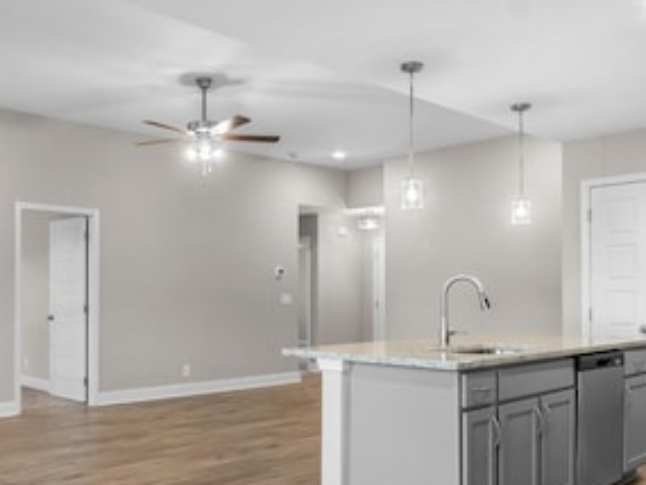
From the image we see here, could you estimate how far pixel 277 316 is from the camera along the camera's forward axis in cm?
908

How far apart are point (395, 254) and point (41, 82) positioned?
474 cm

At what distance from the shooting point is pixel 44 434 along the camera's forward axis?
558 centimetres

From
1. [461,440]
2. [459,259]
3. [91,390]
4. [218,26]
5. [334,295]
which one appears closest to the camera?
[461,440]

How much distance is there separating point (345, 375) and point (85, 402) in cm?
468

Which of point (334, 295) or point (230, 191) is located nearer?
point (230, 191)

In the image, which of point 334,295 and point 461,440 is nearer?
point 461,440

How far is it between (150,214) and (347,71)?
13.0 ft

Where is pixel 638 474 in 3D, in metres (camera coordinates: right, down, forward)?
(2.05, 1.55, 4.84)

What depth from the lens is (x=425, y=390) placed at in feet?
10.3

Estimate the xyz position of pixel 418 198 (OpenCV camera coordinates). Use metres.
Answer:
(0.52, -0.23, 4.24)

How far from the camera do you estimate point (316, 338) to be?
1059cm

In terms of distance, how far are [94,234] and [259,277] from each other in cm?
236

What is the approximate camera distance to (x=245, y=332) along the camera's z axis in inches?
340

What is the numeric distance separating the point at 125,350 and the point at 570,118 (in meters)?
4.71

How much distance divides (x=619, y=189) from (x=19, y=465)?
16.4 ft

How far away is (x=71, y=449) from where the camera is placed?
16.6 ft

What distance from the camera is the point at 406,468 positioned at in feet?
10.4

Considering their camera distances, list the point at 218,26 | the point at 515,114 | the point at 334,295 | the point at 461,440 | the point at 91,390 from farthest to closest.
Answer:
the point at 334,295
the point at 91,390
the point at 515,114
the point at 218,26
the point at 461,440

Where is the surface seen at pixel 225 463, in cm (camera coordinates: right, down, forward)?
(-68, 155, 479)

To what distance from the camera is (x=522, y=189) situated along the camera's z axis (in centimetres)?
777

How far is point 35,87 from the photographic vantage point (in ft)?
19.1

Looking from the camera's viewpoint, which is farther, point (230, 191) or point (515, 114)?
point (230, 191)
